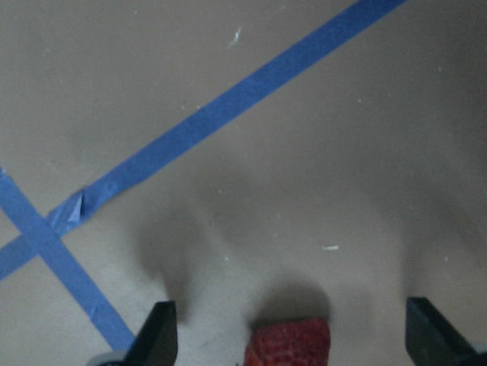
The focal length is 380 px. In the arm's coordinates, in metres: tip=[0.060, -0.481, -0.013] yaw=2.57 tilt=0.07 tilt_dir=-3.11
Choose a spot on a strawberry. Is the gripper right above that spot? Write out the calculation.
Strawberry: pixel (299, 343)
Going straight down, the gripper lands at: (288, 308)
Gap right in the picture ~ 0.001 m
Gap up in the picture ~ -0.001 m
Picture right, in the arm's axes = (cos(yaw), sin(yaw)) = (cos(2.57), sin(2.57)) = (-0.841, 0.541)
Picture up, in the arm's axes = (-sin(yaw), cos(yaw)) = (-0.541, -0.841)
Move = gap right * picture right + gap up * picture up = 0.001 * (-0.841, 0.541) + (-0.001) * (-0.541, -0.841) = (0.000, 0.001) m
Goal = tip + move = (0.060, -0.481) + (0.000, 0.001) = (0.060, -0.480) m
Length of the move = sqrt(0.000**2 + 0.001**2) = 0.001 m
Lined up (within 0.02 m)? 0.001 < 0.02, so yes
